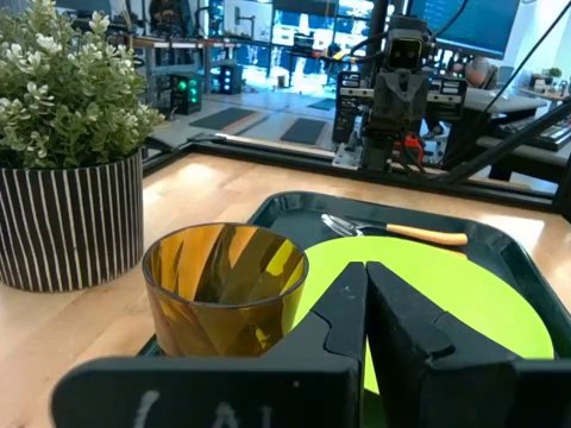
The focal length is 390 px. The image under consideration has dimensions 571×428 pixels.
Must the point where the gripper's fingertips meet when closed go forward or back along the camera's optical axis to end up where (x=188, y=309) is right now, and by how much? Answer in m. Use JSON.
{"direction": "forward", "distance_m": 0.087}

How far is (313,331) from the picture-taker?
66 mm

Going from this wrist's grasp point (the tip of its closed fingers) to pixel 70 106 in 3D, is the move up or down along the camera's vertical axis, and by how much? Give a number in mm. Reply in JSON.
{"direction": "up", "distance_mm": 104}

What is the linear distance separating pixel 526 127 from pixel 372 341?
735mm

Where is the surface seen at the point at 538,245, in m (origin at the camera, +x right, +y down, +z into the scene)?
(0.393, 0.049, 0.557)

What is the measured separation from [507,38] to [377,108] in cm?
119.5

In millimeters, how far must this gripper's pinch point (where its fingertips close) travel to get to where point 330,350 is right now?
51

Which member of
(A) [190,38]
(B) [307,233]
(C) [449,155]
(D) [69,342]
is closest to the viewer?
(D) [69,342]

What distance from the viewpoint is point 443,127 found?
600 mm

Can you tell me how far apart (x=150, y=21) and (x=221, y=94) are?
1.187 metres

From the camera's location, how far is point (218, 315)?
193mm

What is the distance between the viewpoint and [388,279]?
0.295 feet

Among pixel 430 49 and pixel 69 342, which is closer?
pixel 69 342

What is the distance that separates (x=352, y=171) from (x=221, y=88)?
498.2cm

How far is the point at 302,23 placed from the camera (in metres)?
5.001

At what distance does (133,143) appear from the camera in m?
0.363

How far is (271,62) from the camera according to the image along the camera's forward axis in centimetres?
523.9

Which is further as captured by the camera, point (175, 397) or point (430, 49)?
point (430, 49)

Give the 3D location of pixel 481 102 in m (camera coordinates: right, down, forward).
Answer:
(0.526, -0.300, 0.983)

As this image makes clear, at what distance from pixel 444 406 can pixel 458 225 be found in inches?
21.22

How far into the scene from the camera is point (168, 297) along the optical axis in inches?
7.74

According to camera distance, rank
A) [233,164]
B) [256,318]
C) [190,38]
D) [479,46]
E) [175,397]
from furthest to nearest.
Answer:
[190,38]
[479,46]
[233,164]
[256,318]
[175,397]

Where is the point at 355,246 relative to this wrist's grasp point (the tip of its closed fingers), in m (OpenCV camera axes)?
(0.058, 0.017, 0.325)

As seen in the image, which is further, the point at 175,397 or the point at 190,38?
the point at 190,38

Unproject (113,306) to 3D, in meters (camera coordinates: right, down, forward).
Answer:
(-0.154, 0.084, 0.364)

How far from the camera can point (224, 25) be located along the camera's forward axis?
5081 mm

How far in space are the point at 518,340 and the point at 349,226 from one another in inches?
11.07
